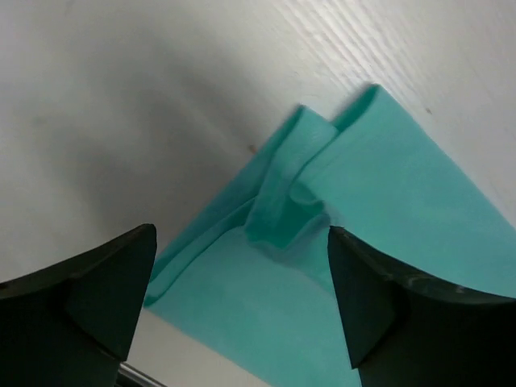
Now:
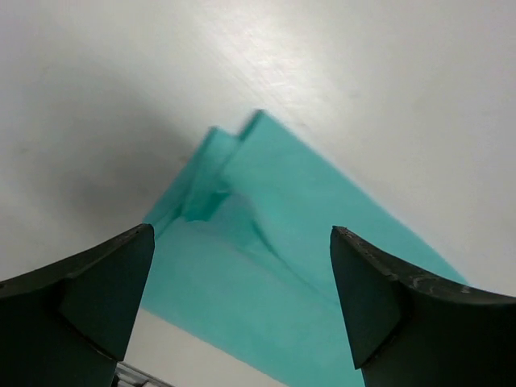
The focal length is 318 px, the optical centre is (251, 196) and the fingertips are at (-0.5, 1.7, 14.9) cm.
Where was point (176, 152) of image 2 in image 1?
[244, 139]
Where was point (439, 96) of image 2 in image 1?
out of view
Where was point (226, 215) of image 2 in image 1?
[301, 232]
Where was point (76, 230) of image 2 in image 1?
[100, 230]
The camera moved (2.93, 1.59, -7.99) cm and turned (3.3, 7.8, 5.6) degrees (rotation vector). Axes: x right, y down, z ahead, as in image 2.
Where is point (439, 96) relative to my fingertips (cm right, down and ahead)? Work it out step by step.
In image 1: out of view, so can't triangulate
Depth by eye ≈ 28.0 cm
Right of the camera ≈ 16.8 cm
Down from the camera ≈ -9.0 cm
Offset = (right, down, depth) - fingertips = (16.8, -9.0, 28.0) - (-0.5, 1.7, 14.9) = (17.3, -10.7, 13.1) cm
Between the fingers? no
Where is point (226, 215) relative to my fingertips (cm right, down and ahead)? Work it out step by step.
In image 1: (301, 232)
Lens distortion: small
Without the rotation = (301, 232) rotated by (-3.3, -7.8, -5.6) degrees = (262, 247)
Parallax in x = 262 - 226 = 36 px
Pixels from centre = 262 - 251 = 11 px
Depth = (focal length × move right - pixels from centre × move ahead) / parallax = (318 × 2.93 - 11 × (-7.99)) / 36 = (931.74 - (-87.89)) / 36 = 1019.63 / 36 = 28.3 cm
Right of the camera = (x - centre x) × depth / focal length = (226 - 251) × 28.3 / 318 = -2.2 cm
Down from the camera = (y - centre y) × depth / focal length = (215 - 196) × 28.3 / 318 = 1.7 cm
Offset = (right, down, depth) - fingertips = (-2.2, 1.7, 28.3) - (-0.5, 1.7, 14.9) = (-1.7, 0.0, 13.4) cm
Between the fingers? no
